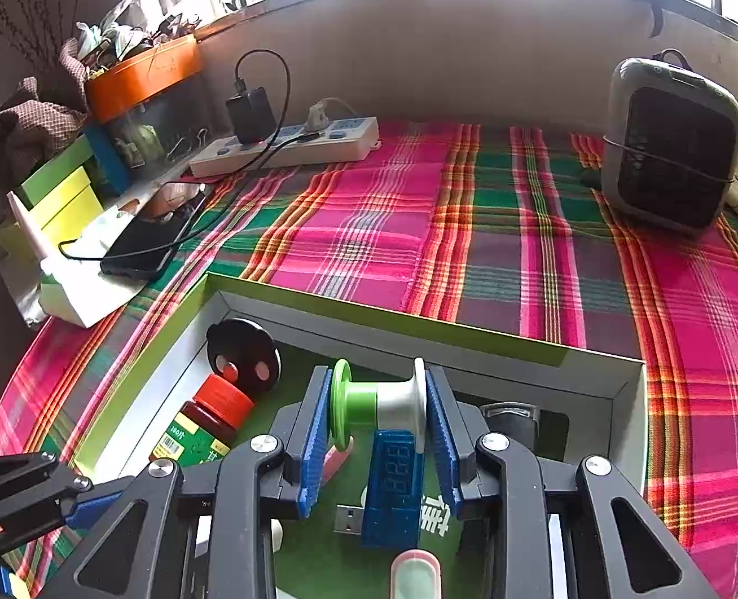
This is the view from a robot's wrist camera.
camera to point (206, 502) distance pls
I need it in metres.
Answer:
0.064
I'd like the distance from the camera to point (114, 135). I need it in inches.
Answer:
17.1
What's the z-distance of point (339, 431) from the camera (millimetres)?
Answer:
107
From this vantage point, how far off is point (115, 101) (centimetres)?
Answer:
36.2
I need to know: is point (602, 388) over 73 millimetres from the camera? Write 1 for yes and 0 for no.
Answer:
1
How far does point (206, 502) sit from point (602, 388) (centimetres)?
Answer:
15.8
